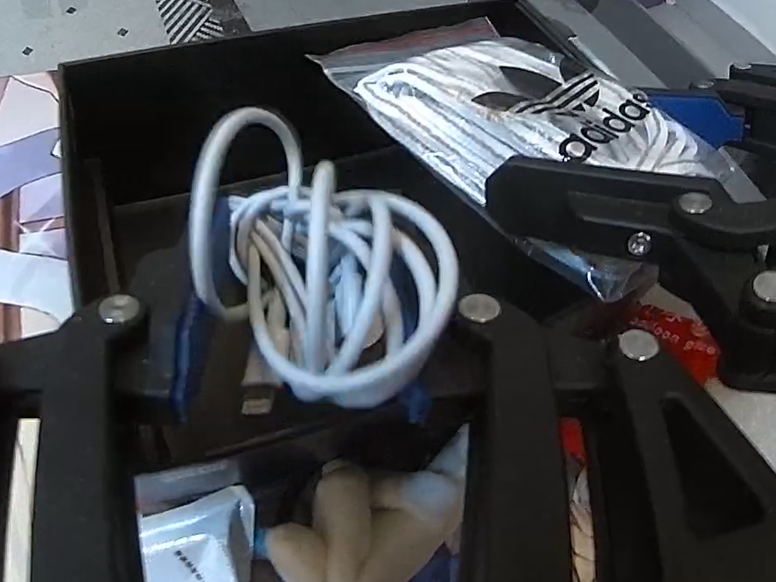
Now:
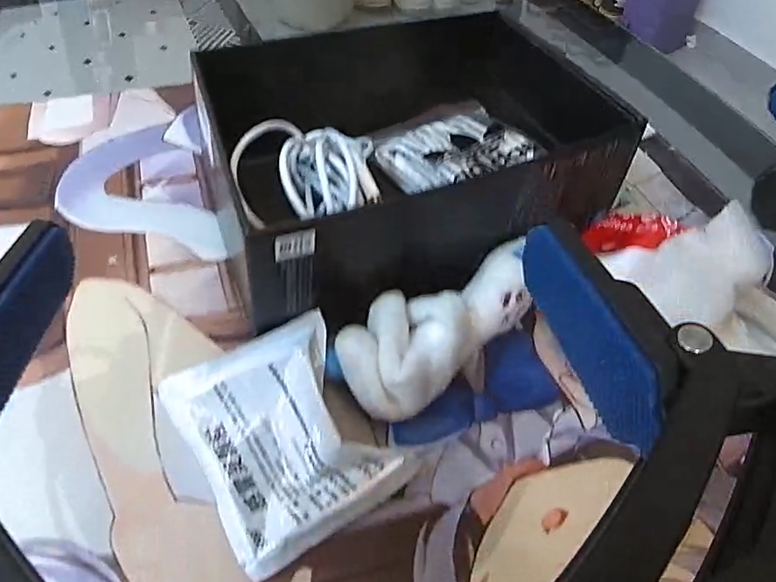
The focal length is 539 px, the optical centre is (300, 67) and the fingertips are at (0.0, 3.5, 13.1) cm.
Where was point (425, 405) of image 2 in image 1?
out of view
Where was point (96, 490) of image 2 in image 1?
out of view
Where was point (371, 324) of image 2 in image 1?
[318, 518]
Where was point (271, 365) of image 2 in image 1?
[179, 551]
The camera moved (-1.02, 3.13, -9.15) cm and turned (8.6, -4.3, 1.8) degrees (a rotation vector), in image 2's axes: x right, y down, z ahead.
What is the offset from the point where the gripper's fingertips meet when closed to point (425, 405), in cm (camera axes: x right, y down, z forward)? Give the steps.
Same point in image 1: out of view, so can't triangulate
Depth by eye ≈ 15.7 cm
Right of the camera ≈ 4.4 cm
Down from the camera ≈ 11.8 cm
From the fingertips = (right, down, depth) − fingertips = (4.4, 11.8, 15.7) − (0.0, 3.5, 13.1) = (4.4, 8.3, 2.6) cm
Between the fingers? no
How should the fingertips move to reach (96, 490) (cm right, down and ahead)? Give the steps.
Same point in image 1: out of view, so can't triangulate
Depth by eye ≈ 13.1 cm
Right of the camera ≈ -6.9 cm
Down from the camera ≈ 14.4 cm
From the fingertips = (right, down, depth) − fingertips = (-6.9, 14.4, 13.1) − (0.0, 3.5, 13.1) = (-6.9, 10.9, 0.0) cm
Between the fingers? no
